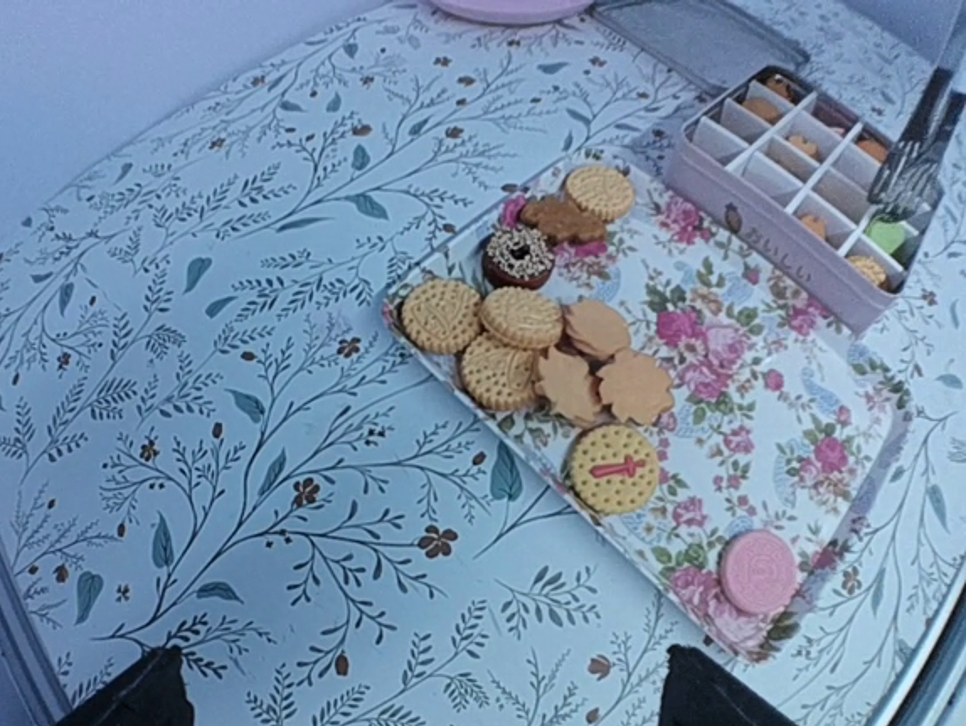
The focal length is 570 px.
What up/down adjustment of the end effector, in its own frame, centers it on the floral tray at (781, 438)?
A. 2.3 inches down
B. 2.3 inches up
A

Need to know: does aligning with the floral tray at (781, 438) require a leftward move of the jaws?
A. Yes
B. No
B

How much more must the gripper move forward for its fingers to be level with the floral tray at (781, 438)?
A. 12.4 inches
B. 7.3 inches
B

